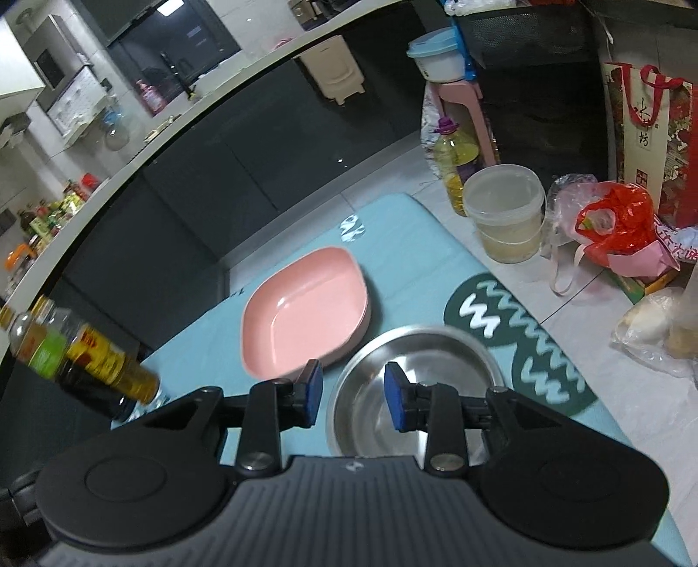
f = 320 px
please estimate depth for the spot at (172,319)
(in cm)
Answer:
90.2 cm
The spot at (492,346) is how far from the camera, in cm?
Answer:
21.3 cm
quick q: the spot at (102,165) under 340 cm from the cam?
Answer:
yes
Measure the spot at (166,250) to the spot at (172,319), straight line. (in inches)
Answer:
12.4 in
